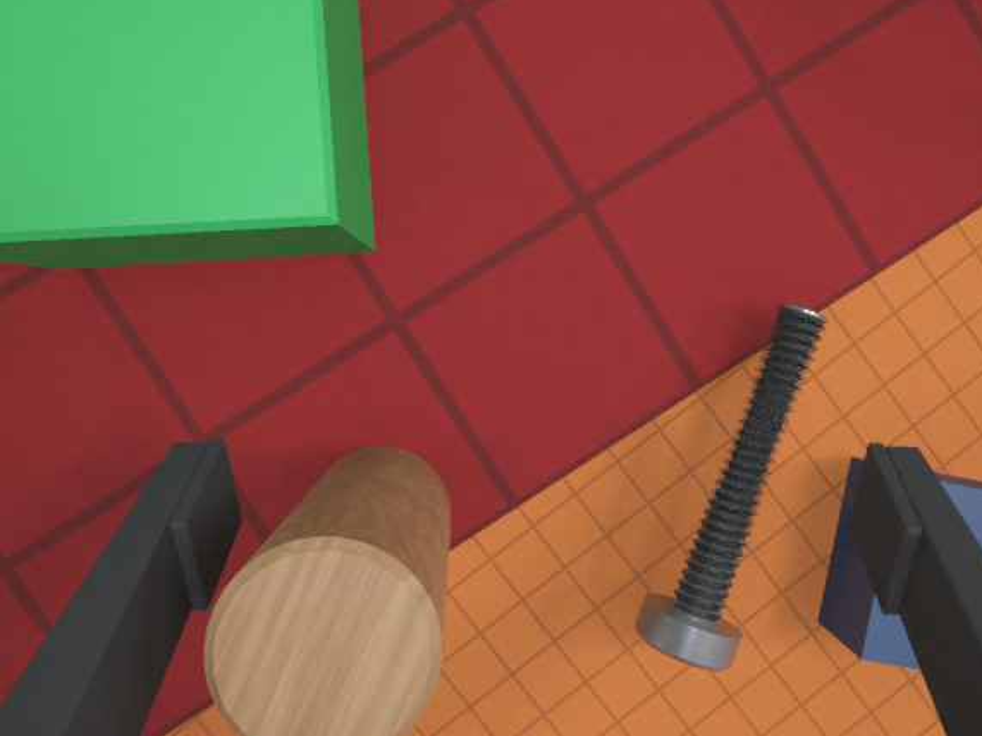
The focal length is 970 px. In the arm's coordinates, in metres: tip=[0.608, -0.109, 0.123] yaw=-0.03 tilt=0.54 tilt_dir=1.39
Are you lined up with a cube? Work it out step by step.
Cube: at (181, 100)
Going straight down, the gripper lands at: (526, 442)
Gap right in the image: about -0.048 m
Gap up in the image: about 0.052 m
Image right, in the arm's axes = (cos(yaw), sin(yaw)) = (cos(-0.03), sin(-0.03)) = (1.000, -0.030)
Image up, in the arm's axes = (-sin(yaw), cos(yaw)) = (0.030, 1.000)
Move = gap right * image right + gap up * image up = -0.048 * (1.000, -0.030) + 0.052 * (0.030, 1.000) = (-0.046, 0.053) m
Goal = tip + move = (0.608, -0.109) + (-0.046, 0.053) = (0.562, -0.056) m
Length of the move = sqrt((-0.046)^2 + 0.053^2) = 0.070 m
Lined up (within 0.02 m)? 0.070 >= 0.02, so no
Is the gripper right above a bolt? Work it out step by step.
Bolt: at (731, 511)
Going straight down, the gripper lands at: (526, 442)
Gap right in the image: about 0.035 m
Gap up in the image: about -0.011 m
Image right, in the arm's axes = (cos(yaw), sin(yaw)) = (cos(-0.03), sin(-0.03)) = (1.000, -0.030)
Image up, in the arm's axes = (-sin(yaw), cos(yaw)) = (0.030, 1.000)
Move = gap right * image right + gap up * image up = 0.035 * (1.000, -0.030) + (-0.011) * (0.030, 1.000) = (0.035, -0.012) m
Goal = tip + move = (0.608, -0.109) + (0.035, -0.012) = (0.643, -0.121) m
Length of the move = sqrt(0.035^2 + (-0.012)^2) = 0.037 m
Lined up (within 0.02 m)? 0.037 >= 0.02, so no
